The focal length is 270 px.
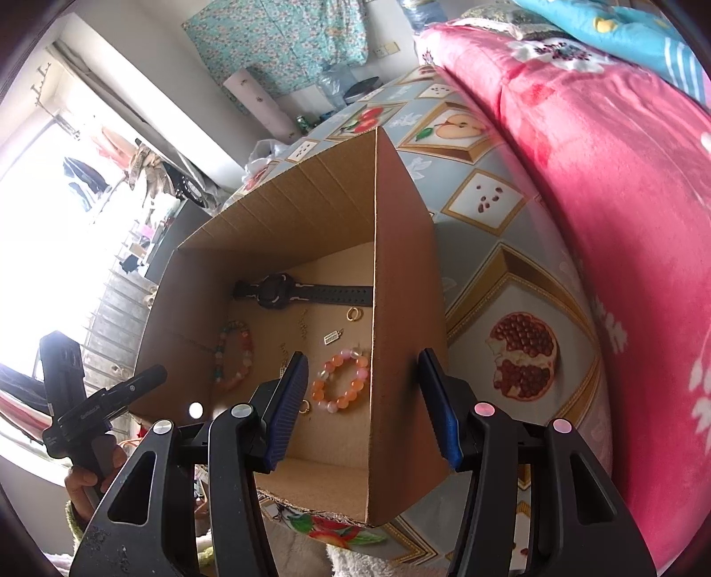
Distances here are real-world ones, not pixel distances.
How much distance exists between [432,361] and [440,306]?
89mm

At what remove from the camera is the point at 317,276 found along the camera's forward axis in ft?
0.925

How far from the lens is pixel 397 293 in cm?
11.9

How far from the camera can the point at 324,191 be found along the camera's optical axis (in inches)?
8.41

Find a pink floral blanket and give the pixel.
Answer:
[600,222]

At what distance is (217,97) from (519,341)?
2.256 metres

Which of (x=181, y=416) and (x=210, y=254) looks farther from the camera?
(x=210, y=254)

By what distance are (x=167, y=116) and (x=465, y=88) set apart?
1.805m

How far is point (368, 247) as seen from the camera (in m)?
0.262

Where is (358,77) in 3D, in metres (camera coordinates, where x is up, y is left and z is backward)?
(1.546, 0.034, -1.516)

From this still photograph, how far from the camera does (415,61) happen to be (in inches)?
54.77

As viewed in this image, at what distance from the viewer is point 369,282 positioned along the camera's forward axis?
0.245 metres

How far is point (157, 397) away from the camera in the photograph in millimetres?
216

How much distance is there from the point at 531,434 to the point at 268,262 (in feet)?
0.981

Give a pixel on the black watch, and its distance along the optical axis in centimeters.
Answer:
(285, 291), 28.4 centimeters

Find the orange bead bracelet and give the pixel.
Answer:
(342, 382)

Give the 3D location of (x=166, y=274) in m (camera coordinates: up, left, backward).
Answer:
(0.021, 0.234, -0.263)

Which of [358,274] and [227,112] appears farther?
[227,112]

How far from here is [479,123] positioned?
0.278 m
